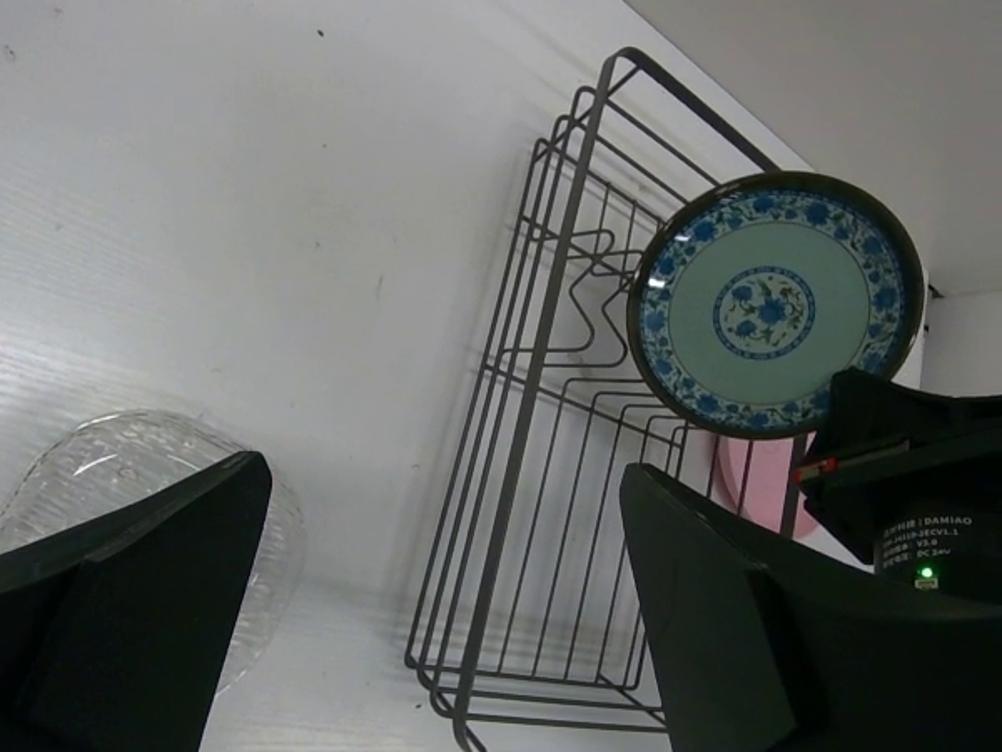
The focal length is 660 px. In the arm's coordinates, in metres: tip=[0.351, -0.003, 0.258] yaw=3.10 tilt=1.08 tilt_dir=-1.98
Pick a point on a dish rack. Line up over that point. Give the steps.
Dish rack: pixel (528, 654)
Spot straight below the gripper: (203, 457)
Offset right in the picture ~ 0.227 m
Offset up in the picture ~ -0.140 m
Picture right, in the arm's axes = (cos(yaw), sin(yaw)) = (cos(3.10), sin(3.10)) = (-0.999, 0.042)
Picture up, in the arm's axes = (-sin(yaw), cos(yaw)) = (-0.042, -0.999)
Move = offset right * picture right + offset up * picture up = 0.227 * (-0.999, 0.042) + (-0.140) * (-0.042, -0.999) = (-0.221, 0.149) m
Goal = tip + move = (0.351, -0.003) + (-0.221, 0.149) = (0.130, 0.146) m
Length of the move = sqrt((-0.221)**2 + 0.149**2) = 0.267 m
Lined up already (within 0.02 m)? 0.267 >= 0.02, so no
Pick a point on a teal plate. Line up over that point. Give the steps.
Teal plate: pixel (780, 281)
Spot straight below the gripper: (203, 457)
Offset right in the picture ~ 0.263 m
Offset up in the picture ~ 0.100 m
Picture right, in the arm's axes = (cos(yaw), sin(yaw)) = (cos(3.10), sin(3.10)) = (-0.999, 0.042)
Picture up, in the arm's axes = (-sin(yaw), cos(yaw)) = (-0.042, -0.999)
Move = offset right * picture right + offset up * picture up = 0.263 * (-0.999, 0.042) + 0.100 * (-0.042, -0.999) = (-0.267, -0.089) m
Goal = tip + move = (0.351, -0.003) + (-0.267, -0.089) = (0.084, -0.092) m
Length of the move = sqrt((-0.267)**2 + (-0.089)**2) = 0.281 m
Lined up already (within 0.02 m)? 0.281 >= 0.02, so no
